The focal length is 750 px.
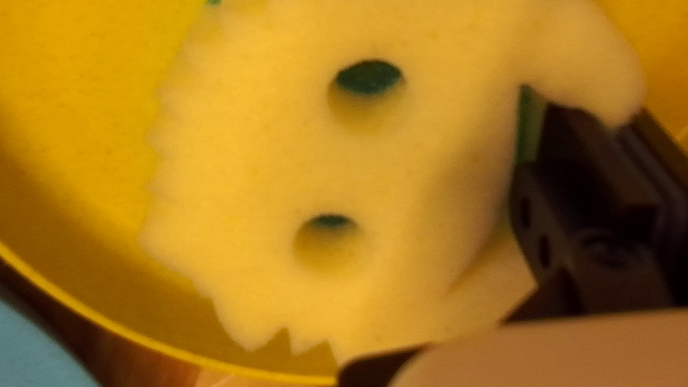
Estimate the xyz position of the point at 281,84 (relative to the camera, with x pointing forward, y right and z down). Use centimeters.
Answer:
(13.8, -1.2, -2.0)

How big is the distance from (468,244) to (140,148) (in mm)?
84

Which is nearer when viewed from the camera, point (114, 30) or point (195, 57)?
point (195, 57)

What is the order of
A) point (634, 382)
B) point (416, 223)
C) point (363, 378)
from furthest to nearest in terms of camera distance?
point (416, 223), point (363, 378), point (634, 382)

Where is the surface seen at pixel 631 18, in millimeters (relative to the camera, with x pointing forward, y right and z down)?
(208, 77, -47)

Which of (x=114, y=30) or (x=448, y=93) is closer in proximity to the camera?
(x=448, y=93)

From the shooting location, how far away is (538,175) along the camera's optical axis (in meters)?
0.142

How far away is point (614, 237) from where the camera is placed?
11.8 cm

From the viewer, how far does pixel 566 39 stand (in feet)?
0.458

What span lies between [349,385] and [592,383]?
0.036m

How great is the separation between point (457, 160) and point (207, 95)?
0.050 metres

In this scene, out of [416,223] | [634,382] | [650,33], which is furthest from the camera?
[650,33]

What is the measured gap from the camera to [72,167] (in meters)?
0.183

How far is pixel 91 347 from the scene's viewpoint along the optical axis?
21.6 centimetres

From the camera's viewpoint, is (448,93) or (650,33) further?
(650,33)

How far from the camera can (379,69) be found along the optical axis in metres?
0.152

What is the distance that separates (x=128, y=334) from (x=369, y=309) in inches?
2.52

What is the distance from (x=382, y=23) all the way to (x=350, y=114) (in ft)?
0.067

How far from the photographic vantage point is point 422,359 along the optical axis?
0.078 metres

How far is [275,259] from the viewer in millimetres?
157

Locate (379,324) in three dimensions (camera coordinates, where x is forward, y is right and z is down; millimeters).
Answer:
(167, 8, 28)

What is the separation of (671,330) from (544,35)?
0.073 meters

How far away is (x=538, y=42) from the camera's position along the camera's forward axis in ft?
0.457
